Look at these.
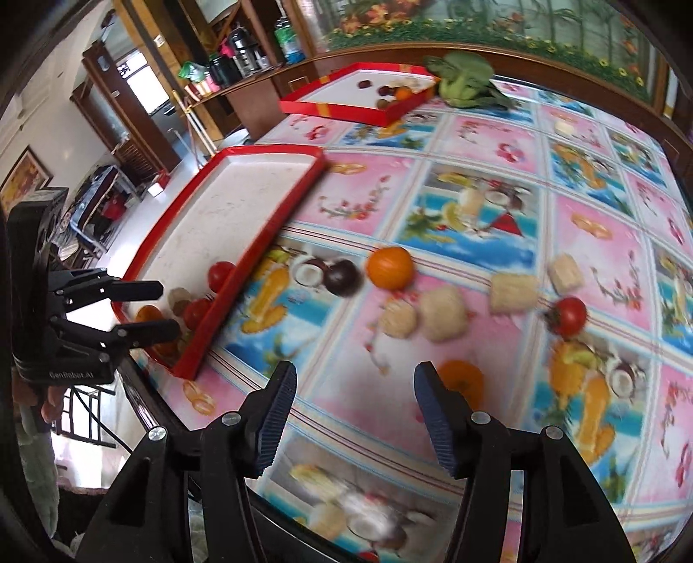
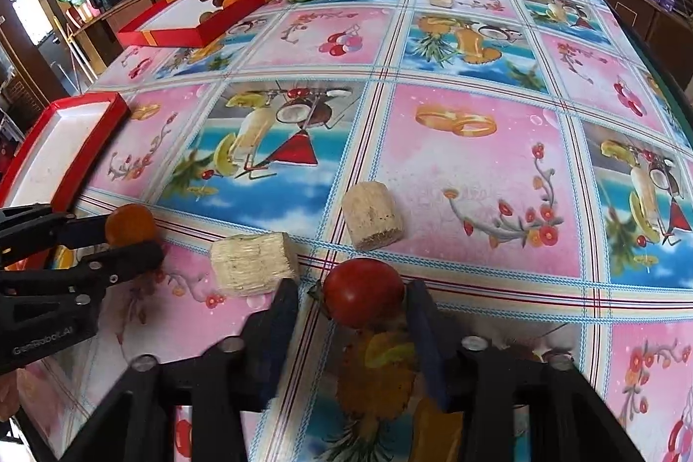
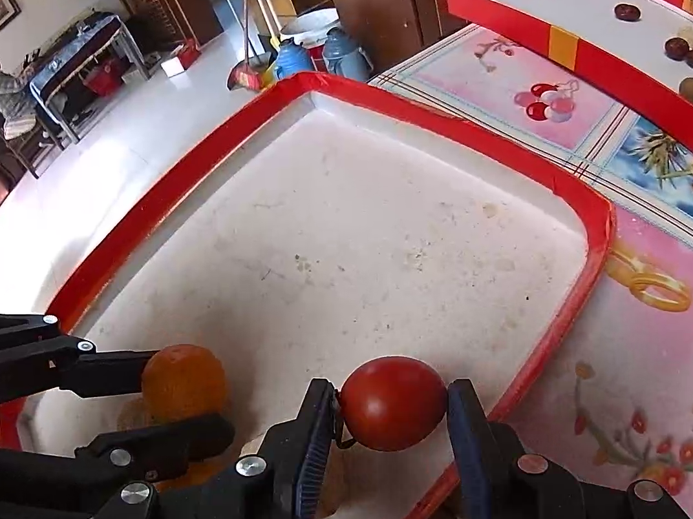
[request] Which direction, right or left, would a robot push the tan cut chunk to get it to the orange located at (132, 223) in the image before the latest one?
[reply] left
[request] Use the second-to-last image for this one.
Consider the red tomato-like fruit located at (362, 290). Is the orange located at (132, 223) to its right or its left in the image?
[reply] left
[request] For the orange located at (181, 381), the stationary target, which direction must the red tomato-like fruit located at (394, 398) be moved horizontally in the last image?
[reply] left
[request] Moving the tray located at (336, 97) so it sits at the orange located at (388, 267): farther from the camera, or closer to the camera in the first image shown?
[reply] closer
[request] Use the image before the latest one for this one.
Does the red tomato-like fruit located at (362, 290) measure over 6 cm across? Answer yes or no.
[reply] No.
